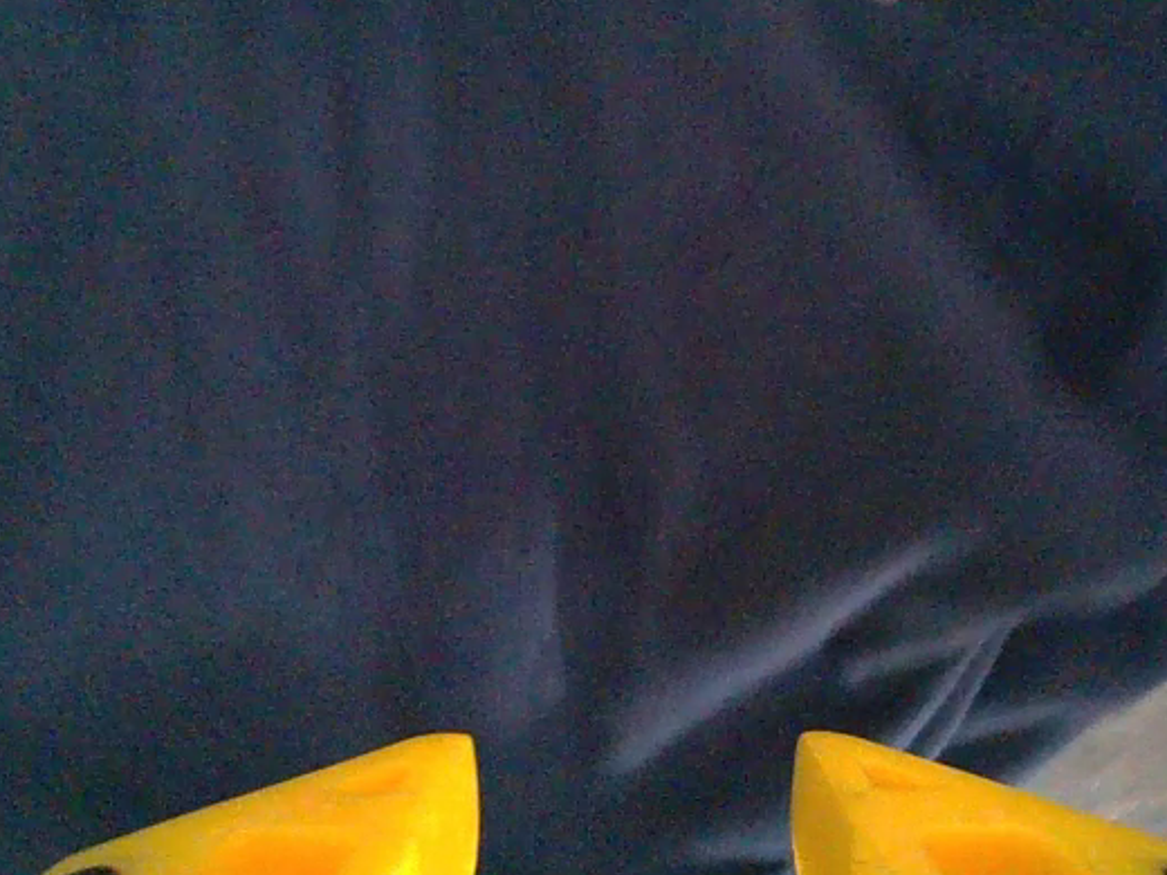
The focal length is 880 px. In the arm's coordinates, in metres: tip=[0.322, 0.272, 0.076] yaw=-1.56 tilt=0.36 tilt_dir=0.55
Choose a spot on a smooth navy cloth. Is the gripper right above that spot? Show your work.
Smooth navy cloth: at (620, 351)
Where the gripper would land: (701, 597)
Error right in the image ≈ -0.015 m
Error up in the image ≈ 0.043 m
Image right, in the arm's axes = (cos(yaw), sin(yaw)) = (cos(-1.56), sin(-1.56)) = (0.011, -1.000)
Image up, in the arm's axes = (-sin(yaw), cos(yaw)) = (1.000, 0.011)
Move = error right × image right + error up × image up = -0.015 × (0.011, -1.000) + 0.043 × (1.000, 0.011) = (0.043, 0.015) m
Target = tip + move = (0.322, 0.272) + (0.043, 0.015) = (0.365, 0.287) m
Length of the move = √(0.043² + 0.015²) = 0.046 m
Lined up (within 0.02 m)? 0.046 ≥ 0.02, so no
